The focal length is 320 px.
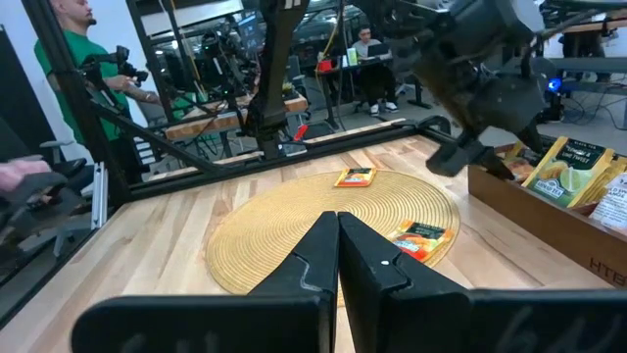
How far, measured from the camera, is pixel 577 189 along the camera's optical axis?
32.5 centimetres

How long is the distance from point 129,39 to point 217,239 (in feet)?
12.277

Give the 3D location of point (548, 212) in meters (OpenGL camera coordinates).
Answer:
(0.249, -0.038, -0.331)

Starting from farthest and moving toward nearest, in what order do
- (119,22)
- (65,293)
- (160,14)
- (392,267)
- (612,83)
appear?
(160,14), (119,22), (612,83), (65,293), (392,267)

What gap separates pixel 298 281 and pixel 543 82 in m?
0.409

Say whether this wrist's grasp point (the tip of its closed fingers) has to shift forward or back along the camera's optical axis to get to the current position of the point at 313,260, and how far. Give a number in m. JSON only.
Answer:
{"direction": "back", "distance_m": 0.039}

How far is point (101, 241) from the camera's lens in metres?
0.575

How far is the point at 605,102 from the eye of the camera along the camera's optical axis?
2.988 meters

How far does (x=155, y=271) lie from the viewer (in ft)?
1.475

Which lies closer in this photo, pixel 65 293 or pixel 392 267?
pixel 392 267

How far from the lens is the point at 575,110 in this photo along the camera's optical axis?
301.7 centimetres

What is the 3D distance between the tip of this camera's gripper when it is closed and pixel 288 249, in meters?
0.336

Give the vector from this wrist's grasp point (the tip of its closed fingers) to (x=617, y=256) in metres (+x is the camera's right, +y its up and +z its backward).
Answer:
(0.249, -0.049, -0.157)

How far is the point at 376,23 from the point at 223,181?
1.673 ft

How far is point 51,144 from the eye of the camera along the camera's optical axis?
257.5 centimetres

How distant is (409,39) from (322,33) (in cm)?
427.8

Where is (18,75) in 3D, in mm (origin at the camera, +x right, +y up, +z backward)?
(-2697, 930, -2895)

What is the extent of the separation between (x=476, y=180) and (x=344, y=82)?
12.020ft

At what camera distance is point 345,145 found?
31.05 inches

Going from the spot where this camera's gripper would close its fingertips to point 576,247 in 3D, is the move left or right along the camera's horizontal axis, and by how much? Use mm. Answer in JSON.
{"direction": "right", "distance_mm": 246}

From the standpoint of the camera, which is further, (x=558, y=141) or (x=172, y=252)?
(x=172, y=252)

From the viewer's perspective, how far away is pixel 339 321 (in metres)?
0.303

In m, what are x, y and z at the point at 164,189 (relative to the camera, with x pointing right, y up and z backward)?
(-0.351, -0.032, -0.754)

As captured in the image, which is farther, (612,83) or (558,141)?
(612,83)

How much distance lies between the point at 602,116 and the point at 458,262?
3444 mm

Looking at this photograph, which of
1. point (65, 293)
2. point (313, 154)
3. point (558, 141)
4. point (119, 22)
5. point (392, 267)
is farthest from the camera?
point (119, 22)

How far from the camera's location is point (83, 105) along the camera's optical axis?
65.8 centimetres
